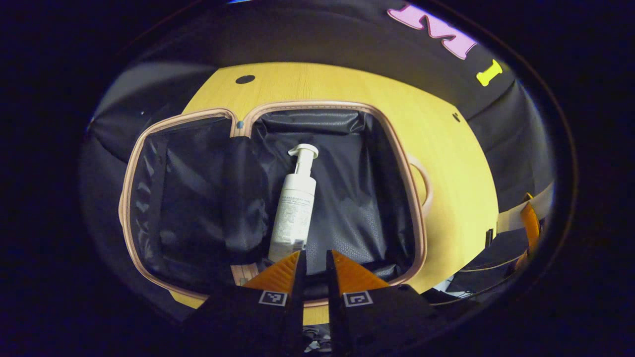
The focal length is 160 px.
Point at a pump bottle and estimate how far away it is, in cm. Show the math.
Pixel: (293, 208)
Edges: (278, 202), (313, 208)
Span in pixels = √((313 - 278)² + (208 - 202)²) = 36 px
Physical span ≈ 4.5 cm
Depth = focal length × physical span / span in pixels = 160 × 4.5 / 36 = 20.0 cm
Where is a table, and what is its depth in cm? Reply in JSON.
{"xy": [446, 163], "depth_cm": 34.7}
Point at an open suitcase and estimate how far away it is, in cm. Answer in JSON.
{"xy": [421, 218], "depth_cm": 17.9}
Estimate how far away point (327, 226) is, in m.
0.22
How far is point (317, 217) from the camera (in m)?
0.23
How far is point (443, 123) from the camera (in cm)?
41.7
